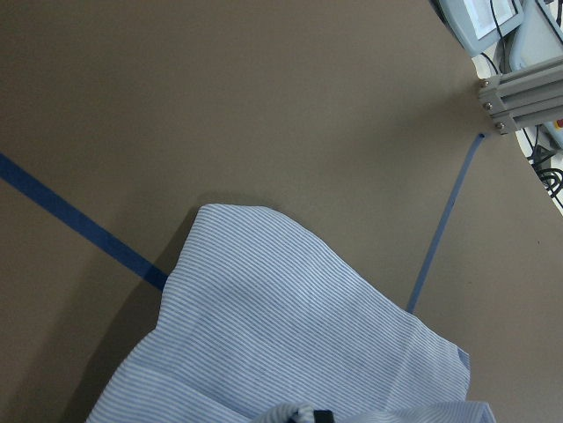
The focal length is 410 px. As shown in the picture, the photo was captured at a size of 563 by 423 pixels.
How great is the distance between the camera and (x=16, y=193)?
216mm

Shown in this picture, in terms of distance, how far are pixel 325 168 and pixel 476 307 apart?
0.253 meters

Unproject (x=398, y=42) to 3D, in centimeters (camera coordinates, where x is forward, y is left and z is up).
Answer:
(41.1, -11.7, 17.2)

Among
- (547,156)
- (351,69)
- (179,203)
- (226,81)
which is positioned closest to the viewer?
(179,203)

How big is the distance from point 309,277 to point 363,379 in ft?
0.343

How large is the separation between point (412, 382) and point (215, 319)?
217 millimetres

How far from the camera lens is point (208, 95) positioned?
287 millimetres

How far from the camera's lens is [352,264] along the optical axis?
0.350m

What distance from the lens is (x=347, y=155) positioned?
0.359 metres

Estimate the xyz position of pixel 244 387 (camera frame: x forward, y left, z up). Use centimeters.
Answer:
(26.8, 2.5, -11.4)

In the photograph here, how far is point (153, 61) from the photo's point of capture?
267mm

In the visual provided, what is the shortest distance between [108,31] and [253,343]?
220 mm

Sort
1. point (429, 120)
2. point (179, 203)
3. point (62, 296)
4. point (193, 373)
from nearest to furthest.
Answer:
1. point (62, 296)
2. point (193, 373)
3. point (179, 203)
4. point (429, 120)

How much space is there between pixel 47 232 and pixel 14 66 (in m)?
0.092

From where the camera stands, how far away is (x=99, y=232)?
239 millimetres

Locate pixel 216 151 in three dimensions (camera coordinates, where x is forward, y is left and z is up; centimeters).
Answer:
(28.8, 4.6, 4.4)

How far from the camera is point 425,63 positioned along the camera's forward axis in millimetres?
434

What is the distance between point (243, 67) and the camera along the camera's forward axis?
0.306m

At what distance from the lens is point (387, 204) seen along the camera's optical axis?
383 mm

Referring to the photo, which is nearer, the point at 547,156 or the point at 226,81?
the point at 226,81

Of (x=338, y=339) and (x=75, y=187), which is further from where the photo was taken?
(x=338, y=339)

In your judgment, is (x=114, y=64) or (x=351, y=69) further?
(x=351, y=69)

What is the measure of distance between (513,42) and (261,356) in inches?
28.84
